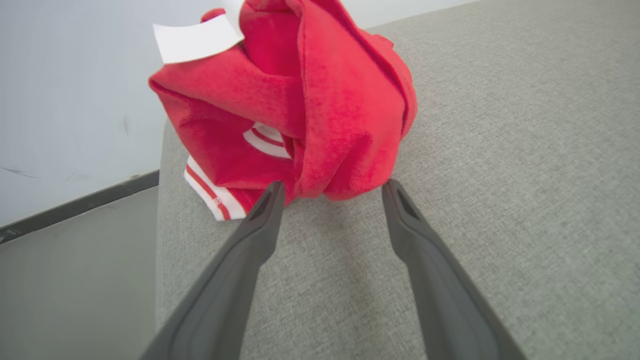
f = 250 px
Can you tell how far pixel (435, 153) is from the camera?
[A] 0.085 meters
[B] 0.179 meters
[B] 0.179 meters
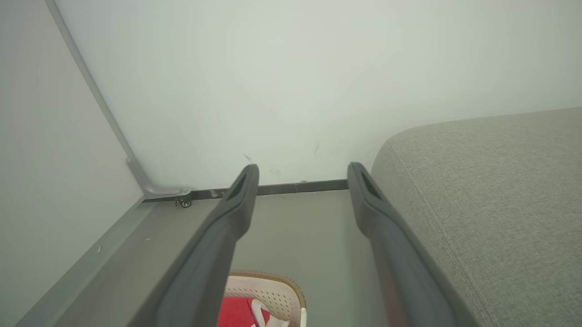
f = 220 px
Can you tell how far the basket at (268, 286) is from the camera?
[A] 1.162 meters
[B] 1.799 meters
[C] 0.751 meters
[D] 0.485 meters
[D] 0.485 meters
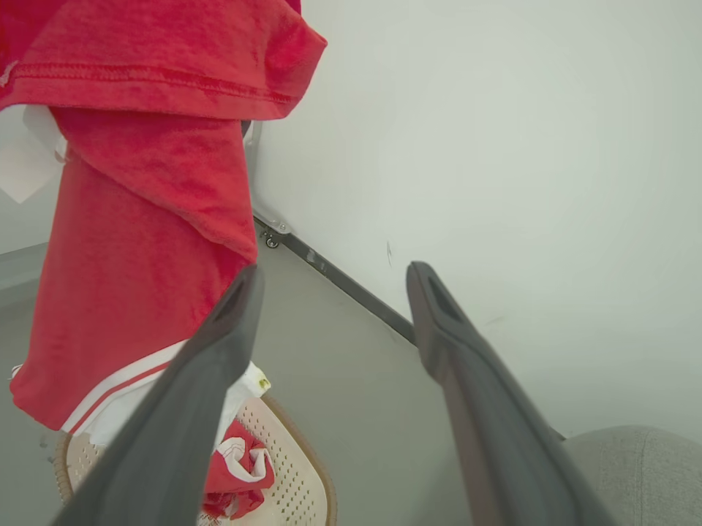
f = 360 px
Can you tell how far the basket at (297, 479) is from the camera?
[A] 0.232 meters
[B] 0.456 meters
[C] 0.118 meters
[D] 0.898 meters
[B] 0.456 meters
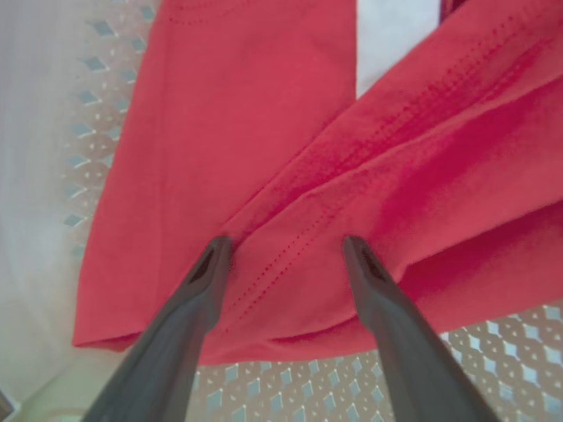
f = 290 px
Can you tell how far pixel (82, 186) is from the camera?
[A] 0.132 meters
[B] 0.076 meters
[A] 0.132 meters
